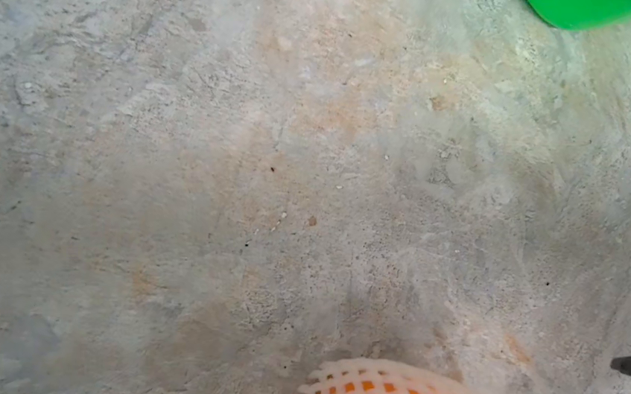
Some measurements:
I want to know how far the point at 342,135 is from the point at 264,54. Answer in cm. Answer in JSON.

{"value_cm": 4.2}

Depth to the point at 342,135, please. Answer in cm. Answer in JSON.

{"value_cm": 21.7}

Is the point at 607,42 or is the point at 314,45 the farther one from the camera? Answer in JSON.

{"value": "point at 607,42"}

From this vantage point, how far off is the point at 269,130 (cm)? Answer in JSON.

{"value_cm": 20.6}

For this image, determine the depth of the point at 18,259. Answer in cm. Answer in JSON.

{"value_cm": 16.9}

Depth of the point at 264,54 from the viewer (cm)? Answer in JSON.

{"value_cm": 21.1}

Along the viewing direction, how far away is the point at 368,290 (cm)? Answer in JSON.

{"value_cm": 20.8}

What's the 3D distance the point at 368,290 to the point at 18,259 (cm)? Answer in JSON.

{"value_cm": 12.1}

